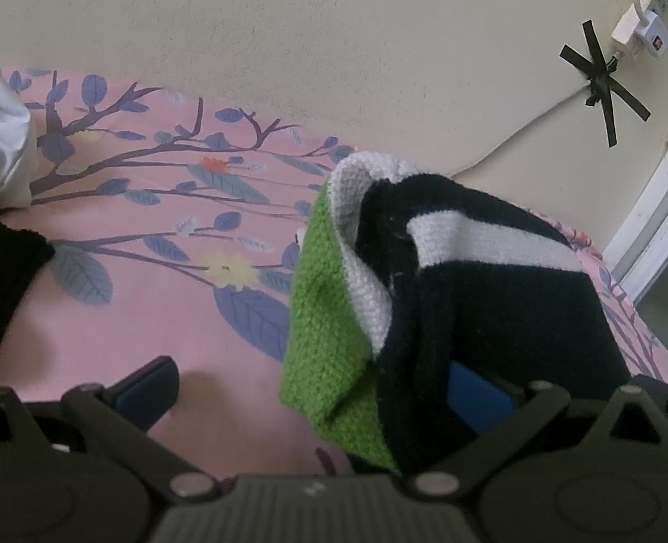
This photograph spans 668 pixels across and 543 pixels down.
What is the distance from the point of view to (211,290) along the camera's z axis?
0.639 feet

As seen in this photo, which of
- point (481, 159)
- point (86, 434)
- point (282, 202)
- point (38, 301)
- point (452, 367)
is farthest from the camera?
point (481, 159)

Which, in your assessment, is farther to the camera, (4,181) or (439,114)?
(439,114)

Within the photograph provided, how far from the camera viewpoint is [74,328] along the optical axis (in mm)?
143

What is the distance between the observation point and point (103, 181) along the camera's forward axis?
0.748 ft

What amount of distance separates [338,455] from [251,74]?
1.170 ft

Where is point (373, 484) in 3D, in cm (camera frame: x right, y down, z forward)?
(0.7, 3.5, 6.2)

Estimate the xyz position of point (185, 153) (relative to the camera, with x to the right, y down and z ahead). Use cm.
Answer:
(-12.0, -9.5, 31.0)

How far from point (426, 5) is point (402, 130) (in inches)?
5.75

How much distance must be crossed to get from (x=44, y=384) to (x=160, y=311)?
0.209 ft

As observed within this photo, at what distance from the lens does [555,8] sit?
367 millimetres

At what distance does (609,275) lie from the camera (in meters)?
0.547

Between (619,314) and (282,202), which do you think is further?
(619,314)

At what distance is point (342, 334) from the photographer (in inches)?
4.66

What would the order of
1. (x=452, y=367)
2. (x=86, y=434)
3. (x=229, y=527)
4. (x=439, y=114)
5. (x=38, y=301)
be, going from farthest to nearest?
1. (x=439, y=114)
2. (x=38, y=301)
3. (x=452, y=367)
4. (x=86, y=434)
5. (x=229, y=527)

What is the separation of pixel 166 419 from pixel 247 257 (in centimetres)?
11.5

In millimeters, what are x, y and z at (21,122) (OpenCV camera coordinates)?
(-166, -78, 163)

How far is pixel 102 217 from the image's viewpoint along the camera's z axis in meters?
0.201

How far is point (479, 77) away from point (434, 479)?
1.513ft

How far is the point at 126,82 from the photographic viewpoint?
1.120ft

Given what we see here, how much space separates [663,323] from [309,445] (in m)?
0.674

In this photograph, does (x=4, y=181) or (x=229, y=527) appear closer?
(x=229, y=527)

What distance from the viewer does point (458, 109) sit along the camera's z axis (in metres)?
0.439
